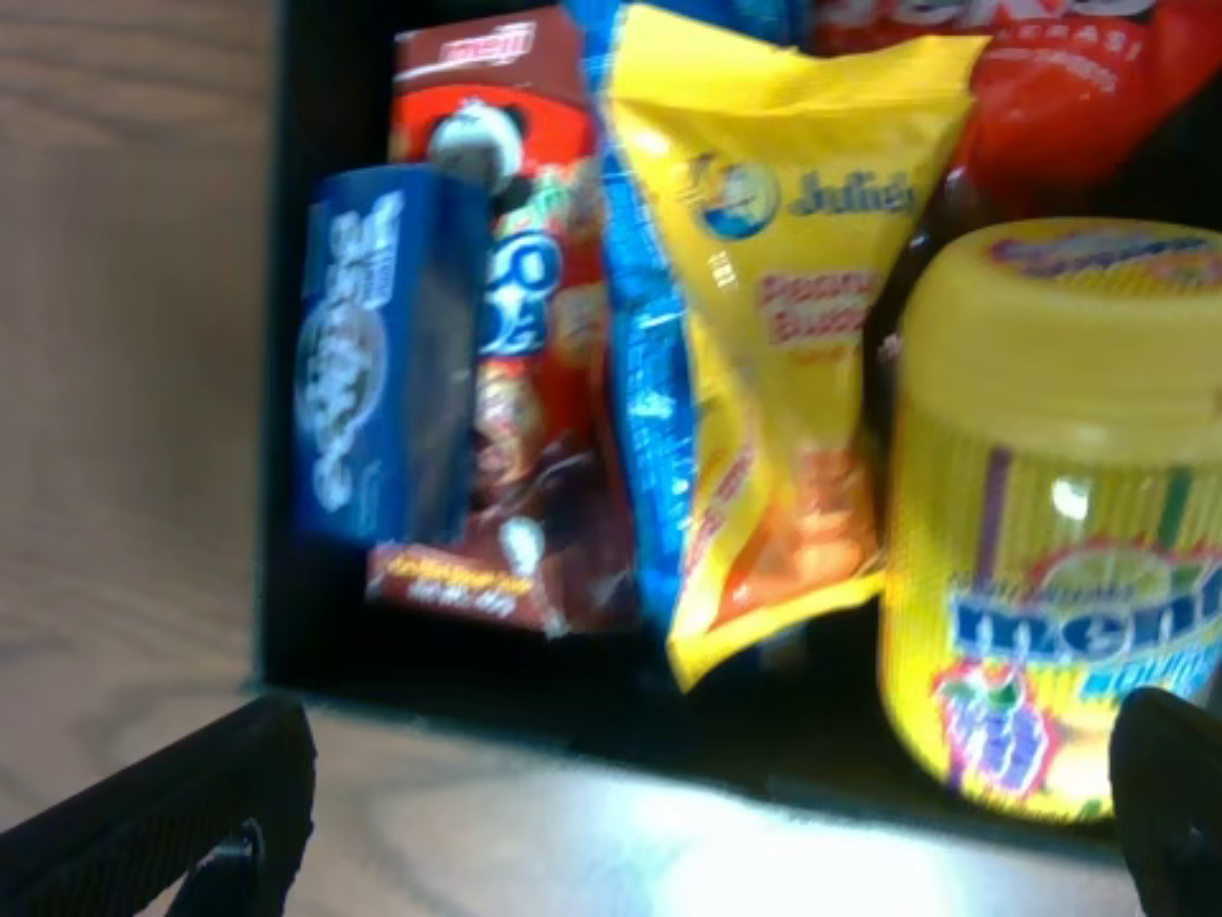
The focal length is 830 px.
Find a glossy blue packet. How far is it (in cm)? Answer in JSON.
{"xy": [398, 238], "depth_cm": 16.5}
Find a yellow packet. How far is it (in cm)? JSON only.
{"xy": [785, 143], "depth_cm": 14.7}
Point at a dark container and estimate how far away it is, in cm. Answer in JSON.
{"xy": [777, 737], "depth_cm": 16.6}
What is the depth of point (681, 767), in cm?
15.4
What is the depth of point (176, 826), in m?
0.075
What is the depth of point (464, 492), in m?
0.179
